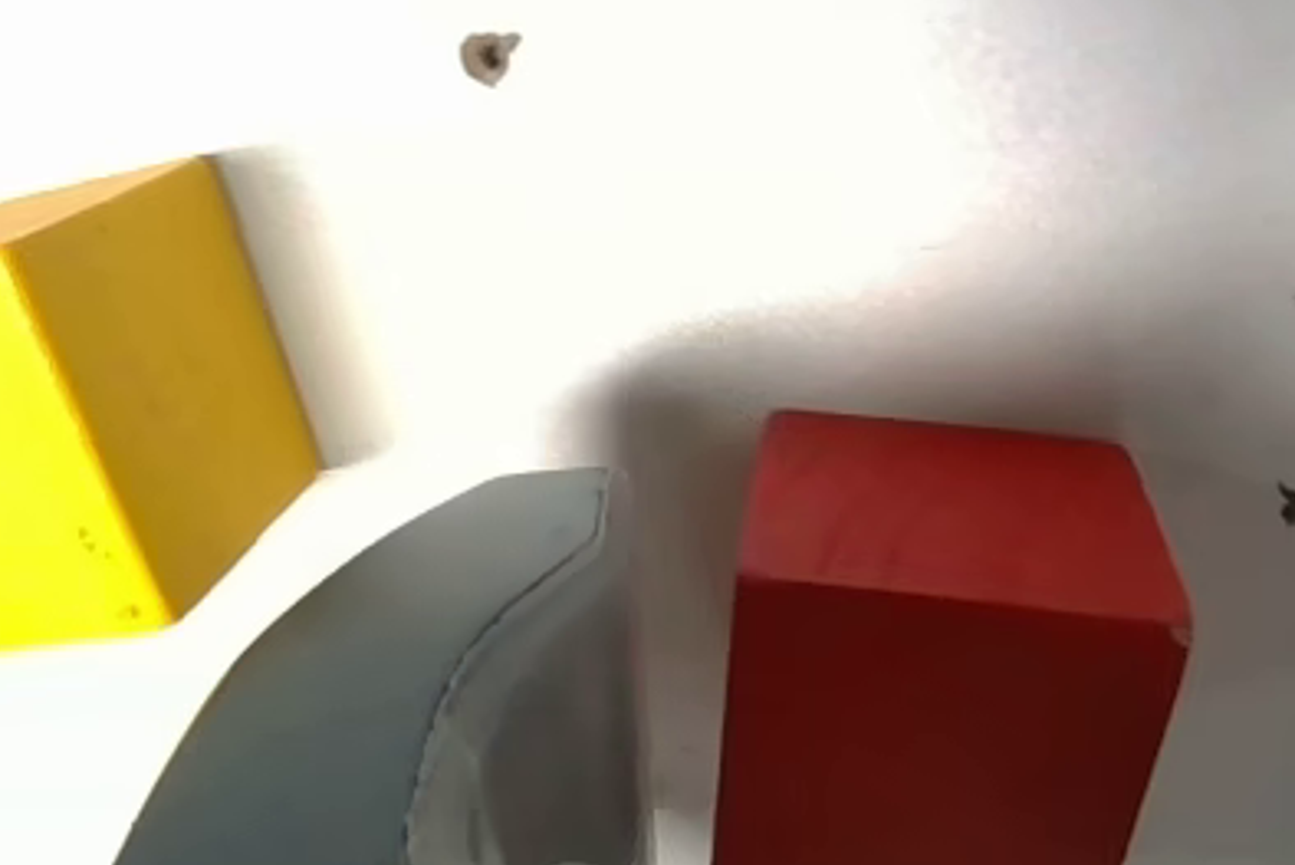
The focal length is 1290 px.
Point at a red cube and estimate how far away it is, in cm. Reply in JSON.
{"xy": [958, 662], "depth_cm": 11.3}
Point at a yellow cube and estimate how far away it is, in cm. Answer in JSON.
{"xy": [21, 425], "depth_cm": 12.1}
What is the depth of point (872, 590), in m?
0.11
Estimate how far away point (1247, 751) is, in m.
0.16
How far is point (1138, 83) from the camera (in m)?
0.12
